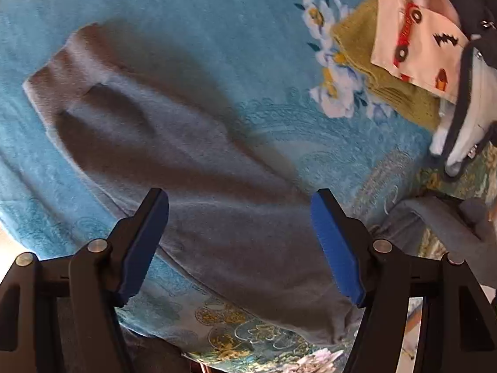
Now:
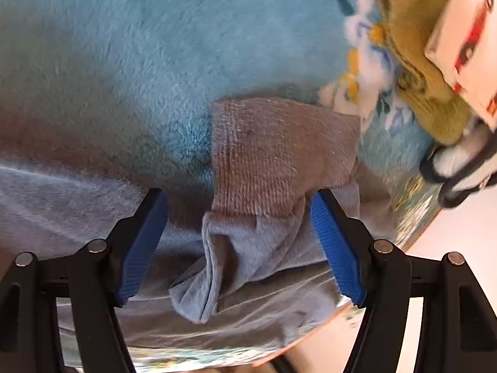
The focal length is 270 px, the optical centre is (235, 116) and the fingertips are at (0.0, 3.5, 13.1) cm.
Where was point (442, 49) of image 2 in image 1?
[379, 56]
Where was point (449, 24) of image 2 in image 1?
[380, 39]
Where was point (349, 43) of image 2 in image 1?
[321, 65]
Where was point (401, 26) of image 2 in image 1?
[351, 50]
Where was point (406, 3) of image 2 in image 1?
[348, 37]
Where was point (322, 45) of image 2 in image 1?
[305, 67]
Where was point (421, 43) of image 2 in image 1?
[369, 57]
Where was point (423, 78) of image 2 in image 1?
[372, 75]
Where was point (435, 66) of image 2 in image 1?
[380, 67]
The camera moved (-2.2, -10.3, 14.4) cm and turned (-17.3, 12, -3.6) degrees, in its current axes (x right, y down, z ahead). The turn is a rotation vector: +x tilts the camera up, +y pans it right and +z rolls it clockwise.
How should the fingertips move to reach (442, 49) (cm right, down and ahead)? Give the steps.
Same point in image 1: (379, 56)
Lens distortion: too large to triangulate
Depth by eye ≈ 14.5 cm
Right of the camera ≈ 14.7 cm
Down from the camera ≈ -4.7 cm
Offset = (right, down, depth) - fingertips = (14.7, -4.7, 14.5) - (0.0, 3.5, 13.1) = (14.7, -8.2, 1.4) cm
Is that point where the fingertips would close? no
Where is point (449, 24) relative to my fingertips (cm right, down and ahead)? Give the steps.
Same point in image 1: (380, 39)
Lens distortion: too large to triangulate
Depth by eye ≈ 13.8 cm
Right of the camera ≈ 15.3 cm
Down from the camera ≈ -6.5 cm
Offset = (right, down, depth) - fingertips = (15.3, -6.5, 13.8) - (0.0, 3.5, 13.1) = (15.3, -10.0, 0.7) cm
Is that point where the fingertips would close? no
